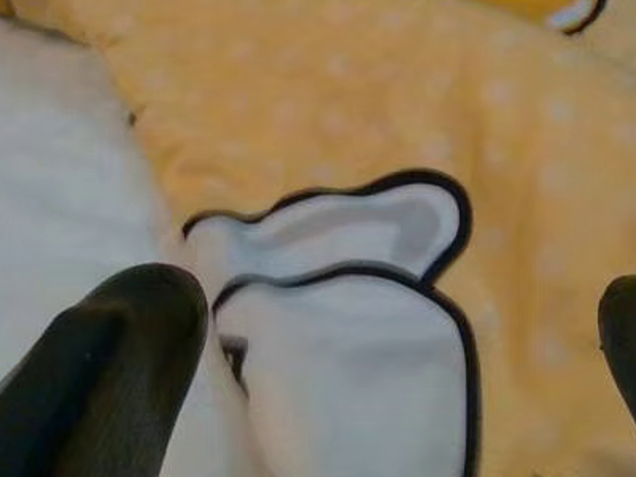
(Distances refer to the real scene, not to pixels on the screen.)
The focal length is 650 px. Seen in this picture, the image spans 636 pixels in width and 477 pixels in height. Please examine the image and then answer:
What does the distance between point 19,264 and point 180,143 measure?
0.084m

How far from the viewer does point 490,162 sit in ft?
0.763

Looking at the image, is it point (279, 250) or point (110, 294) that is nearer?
point (110, 294)

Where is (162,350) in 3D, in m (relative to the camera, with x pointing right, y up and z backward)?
(-0.020, -0.015, -0.086)

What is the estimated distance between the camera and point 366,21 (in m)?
0.282

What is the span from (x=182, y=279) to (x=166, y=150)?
0.208 meters

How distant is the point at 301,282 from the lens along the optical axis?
226 millimetres

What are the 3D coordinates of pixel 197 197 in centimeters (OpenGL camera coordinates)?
(-5.0, 1.7, -27.0)

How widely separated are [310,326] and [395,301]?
0.098 ft

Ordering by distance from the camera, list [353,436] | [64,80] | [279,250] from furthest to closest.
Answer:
[64,80] > [279,250] > [353,436]

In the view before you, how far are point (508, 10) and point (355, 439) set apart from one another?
299 millimetres

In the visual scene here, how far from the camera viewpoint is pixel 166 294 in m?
0.093

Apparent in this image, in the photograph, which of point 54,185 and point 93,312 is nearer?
point 93,312

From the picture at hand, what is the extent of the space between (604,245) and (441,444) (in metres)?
0.081

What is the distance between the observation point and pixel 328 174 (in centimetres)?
25.7

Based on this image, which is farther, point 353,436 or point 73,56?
point 73,56

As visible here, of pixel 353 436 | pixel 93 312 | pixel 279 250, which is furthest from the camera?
pixel 279 250

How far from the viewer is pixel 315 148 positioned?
0.266 meters

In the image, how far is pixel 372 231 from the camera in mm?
236

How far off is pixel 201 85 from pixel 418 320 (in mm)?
163

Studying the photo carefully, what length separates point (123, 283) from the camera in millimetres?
93

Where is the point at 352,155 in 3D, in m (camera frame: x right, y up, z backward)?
(0.014, 0.033, -0.258)

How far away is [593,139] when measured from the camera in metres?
0.215
